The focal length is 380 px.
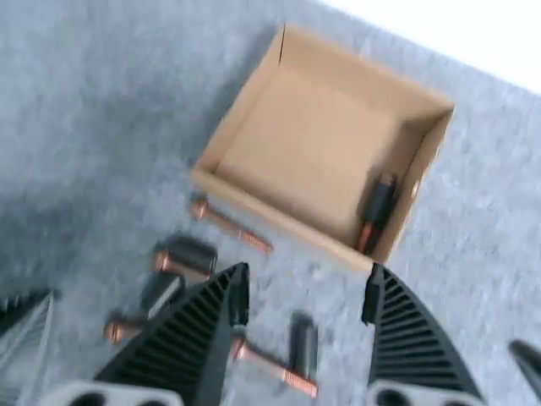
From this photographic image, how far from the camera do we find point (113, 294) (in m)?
0.293

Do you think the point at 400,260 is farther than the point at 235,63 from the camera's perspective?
No

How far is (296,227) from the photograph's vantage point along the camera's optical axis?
0.261 meters

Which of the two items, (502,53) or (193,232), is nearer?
(193,232)

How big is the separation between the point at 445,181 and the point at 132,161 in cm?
26.7

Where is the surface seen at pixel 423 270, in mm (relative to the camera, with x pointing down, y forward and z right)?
(54, 312, 116)

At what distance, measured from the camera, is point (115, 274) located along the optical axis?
0.973 ft

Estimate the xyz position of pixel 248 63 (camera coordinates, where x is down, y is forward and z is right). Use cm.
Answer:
(-12.7, 34.9, -3.0)

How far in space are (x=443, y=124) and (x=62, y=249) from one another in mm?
310

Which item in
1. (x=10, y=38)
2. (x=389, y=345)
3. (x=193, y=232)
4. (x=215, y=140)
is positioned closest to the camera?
(x=389, y=345)

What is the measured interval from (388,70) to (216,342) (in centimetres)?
26.2

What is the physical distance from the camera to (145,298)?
0.929ft

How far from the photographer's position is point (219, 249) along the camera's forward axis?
0.306 metres

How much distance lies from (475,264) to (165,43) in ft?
1.088

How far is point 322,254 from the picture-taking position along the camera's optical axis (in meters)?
0.301

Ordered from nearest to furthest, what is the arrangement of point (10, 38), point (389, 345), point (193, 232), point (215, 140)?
point (389, 345), point (215, 140), point (193, 232), point (10, 38)

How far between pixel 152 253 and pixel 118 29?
209mm

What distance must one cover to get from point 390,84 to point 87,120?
0.829 feet

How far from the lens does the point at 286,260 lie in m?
0.307

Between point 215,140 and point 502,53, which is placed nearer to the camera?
point 215,140

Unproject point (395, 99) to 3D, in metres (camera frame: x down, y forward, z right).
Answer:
(-0.086, 0.316, 0.094)

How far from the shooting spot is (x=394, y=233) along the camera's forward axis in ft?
0.897

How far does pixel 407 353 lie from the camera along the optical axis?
0.088 meters
